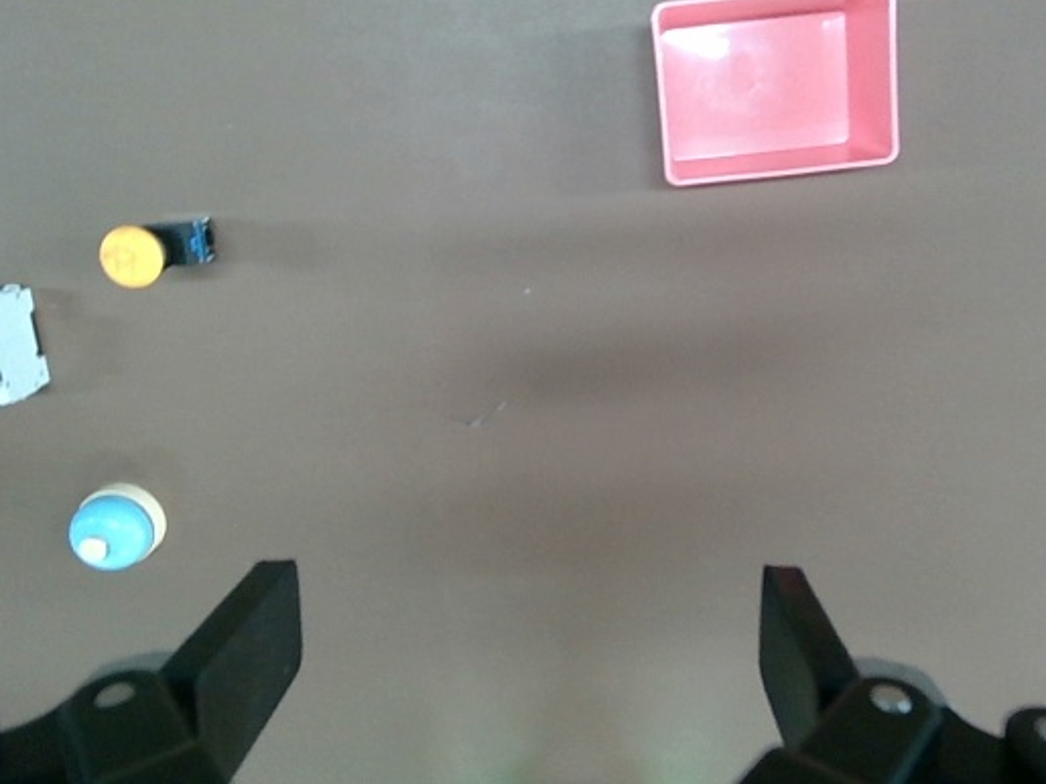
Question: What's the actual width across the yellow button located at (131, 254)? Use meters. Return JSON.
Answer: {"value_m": 0.041}

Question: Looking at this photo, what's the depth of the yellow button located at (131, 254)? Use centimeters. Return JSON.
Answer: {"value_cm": 49.3}

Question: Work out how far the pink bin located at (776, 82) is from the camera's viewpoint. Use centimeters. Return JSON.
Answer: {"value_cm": 53.9}

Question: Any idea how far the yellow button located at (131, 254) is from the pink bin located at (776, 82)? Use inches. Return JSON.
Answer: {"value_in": 17.2}

